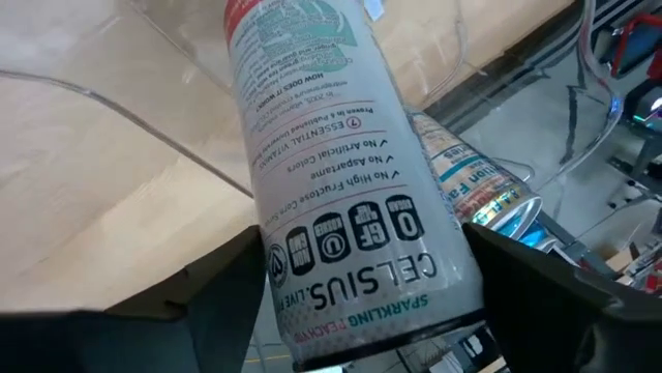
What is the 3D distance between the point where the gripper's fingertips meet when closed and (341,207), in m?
0.027

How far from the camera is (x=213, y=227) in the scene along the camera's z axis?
0.260 meters

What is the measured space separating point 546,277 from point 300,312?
0.056 meters

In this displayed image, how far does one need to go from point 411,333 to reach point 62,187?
207 millimetres

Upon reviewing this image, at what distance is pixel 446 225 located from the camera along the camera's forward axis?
89 millimetres

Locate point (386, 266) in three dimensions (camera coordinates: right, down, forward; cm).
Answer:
(1.4, 1.9, 8.0)

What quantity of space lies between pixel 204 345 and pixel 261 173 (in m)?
0.052

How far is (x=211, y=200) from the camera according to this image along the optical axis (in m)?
0.242

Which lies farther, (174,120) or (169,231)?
(169,231)

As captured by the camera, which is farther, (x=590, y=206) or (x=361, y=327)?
(x=590, y=206)

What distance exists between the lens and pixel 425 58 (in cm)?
24.1

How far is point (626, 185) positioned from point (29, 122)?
4.105m

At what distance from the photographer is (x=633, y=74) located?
1912 mm

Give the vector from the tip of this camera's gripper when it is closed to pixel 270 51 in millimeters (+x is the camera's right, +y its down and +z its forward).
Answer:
(-30, -63, 2)

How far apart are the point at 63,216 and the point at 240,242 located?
17.6 centimetres

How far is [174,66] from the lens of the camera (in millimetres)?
175

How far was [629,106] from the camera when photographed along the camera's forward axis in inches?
91.07

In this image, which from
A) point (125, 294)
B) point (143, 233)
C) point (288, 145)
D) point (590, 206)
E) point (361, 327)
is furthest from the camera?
point (590, 206)

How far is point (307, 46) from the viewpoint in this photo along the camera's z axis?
0.108 m

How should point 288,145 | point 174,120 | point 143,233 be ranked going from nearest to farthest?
point 288,145 < point 174,120 < point 143,233

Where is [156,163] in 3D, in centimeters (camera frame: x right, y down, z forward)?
(-10.4, -1.5, 20.6)

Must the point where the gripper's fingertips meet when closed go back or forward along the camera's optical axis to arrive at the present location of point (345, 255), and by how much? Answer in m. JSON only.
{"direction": "back", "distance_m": 0.027}

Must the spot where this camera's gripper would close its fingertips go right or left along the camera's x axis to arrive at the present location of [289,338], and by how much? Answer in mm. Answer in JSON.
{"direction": "left", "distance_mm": 20}

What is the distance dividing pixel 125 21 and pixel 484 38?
0.234 metres

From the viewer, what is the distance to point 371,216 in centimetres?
8.5

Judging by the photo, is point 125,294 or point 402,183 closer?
point 402,183

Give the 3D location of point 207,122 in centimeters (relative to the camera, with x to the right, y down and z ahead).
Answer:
(-7.2, -3.9, 20.3)
